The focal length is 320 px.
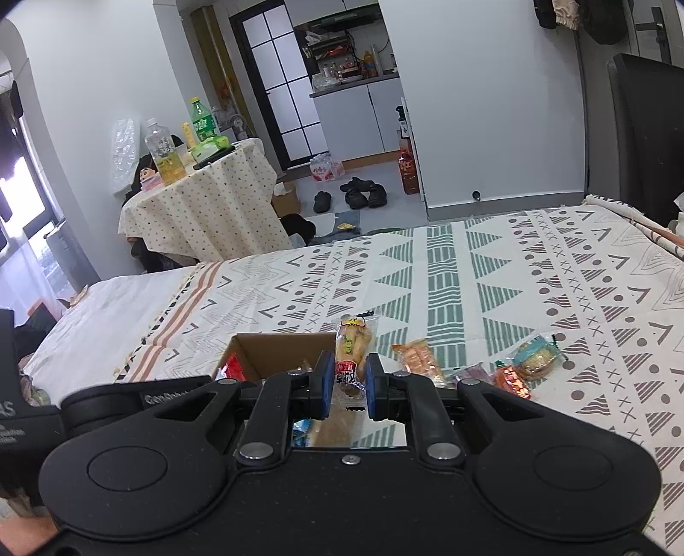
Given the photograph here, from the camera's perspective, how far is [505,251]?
0.520m

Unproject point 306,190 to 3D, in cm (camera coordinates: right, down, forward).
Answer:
(-36.2, -73.0, 250.4)

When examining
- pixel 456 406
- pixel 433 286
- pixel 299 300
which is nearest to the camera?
pixel 456 406

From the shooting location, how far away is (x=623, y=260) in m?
0.387

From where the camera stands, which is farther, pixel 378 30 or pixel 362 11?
pixel 378 30

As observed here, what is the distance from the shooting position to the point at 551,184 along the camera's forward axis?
4.499 ft

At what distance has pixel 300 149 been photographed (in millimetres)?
3179

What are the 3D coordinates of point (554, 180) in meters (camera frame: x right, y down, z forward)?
(1.058, -0.520, 1.350)

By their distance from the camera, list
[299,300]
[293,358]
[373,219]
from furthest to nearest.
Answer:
[373,219], [299,300], [293,358]

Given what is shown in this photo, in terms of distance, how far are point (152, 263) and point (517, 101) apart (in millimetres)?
1895

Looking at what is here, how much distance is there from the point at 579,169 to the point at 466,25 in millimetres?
910

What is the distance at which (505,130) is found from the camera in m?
1.286

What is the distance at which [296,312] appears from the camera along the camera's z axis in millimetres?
569

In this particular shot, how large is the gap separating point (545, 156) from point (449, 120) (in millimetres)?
527

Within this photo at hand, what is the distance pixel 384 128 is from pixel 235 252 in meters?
1.982

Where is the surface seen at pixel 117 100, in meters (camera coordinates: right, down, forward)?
(-1.364, -1.056, 1.258)

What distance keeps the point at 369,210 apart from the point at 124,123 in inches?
63.43

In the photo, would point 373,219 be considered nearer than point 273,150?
Yes

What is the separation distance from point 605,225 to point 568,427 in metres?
0.616

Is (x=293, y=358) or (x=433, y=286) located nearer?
(x=293, y=358)

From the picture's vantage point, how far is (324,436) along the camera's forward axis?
0.257 m

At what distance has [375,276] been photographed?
585mm

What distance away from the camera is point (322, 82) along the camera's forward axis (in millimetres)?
2411
